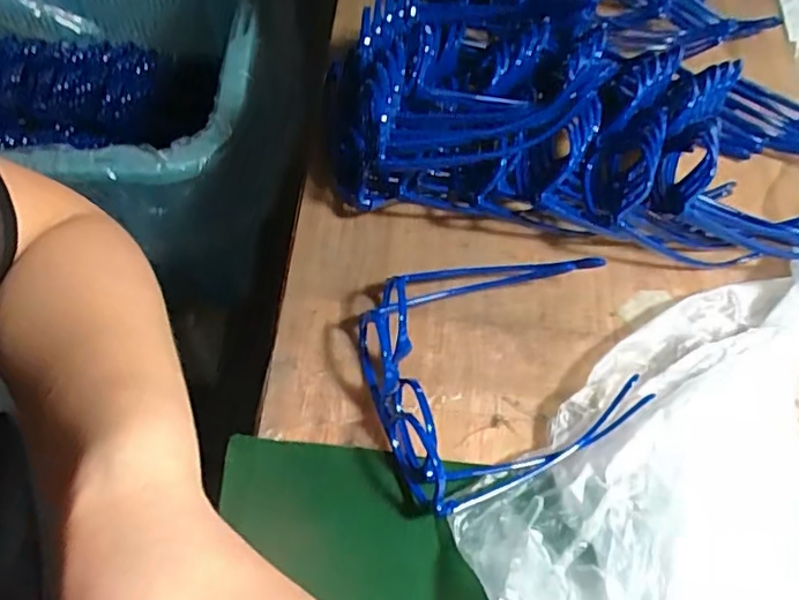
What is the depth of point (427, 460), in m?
0.351
